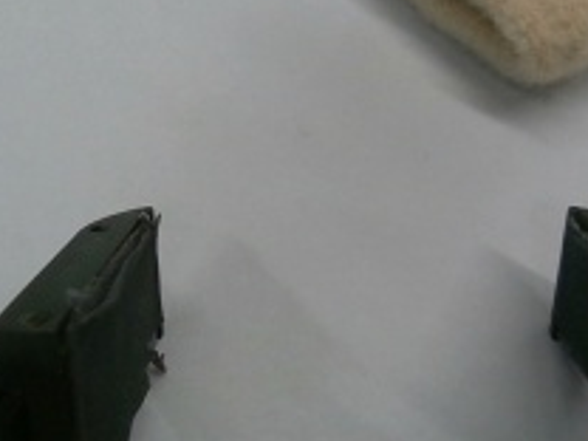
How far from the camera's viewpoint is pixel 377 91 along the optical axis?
0.425 feet

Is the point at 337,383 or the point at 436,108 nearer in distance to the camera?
the point at 337,383

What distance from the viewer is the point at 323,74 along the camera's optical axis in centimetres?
13.2

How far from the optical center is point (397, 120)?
12.6cm

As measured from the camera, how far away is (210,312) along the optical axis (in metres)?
0.11

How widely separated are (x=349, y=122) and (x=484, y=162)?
0.03m

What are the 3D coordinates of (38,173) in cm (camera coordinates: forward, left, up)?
(12.2, 5.1, 0.9)

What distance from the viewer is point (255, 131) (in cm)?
12.5

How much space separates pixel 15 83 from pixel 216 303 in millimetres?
70

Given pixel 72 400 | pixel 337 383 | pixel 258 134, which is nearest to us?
pixel 72 400

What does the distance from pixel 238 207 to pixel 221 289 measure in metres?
0.02

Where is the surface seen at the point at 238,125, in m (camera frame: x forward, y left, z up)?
(0.126, 0.011, 0.019)

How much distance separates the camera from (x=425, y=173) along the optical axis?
120 mm

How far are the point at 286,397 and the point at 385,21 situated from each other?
8.7 cm

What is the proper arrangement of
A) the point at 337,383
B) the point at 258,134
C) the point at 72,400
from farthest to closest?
the point at 258,134, the point at 337,383, the point at 72,400

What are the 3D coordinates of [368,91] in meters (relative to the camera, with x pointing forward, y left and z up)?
(0.130, -0.016, 0.027)

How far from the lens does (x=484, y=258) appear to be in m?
0.11

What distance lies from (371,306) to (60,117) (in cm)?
7.6

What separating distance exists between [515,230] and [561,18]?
1.60 inches

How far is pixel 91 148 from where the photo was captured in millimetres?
125

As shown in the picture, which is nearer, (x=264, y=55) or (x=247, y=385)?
(x=247, y=385)

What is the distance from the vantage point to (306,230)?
0.11 metres

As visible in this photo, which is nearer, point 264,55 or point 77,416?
point 77,416
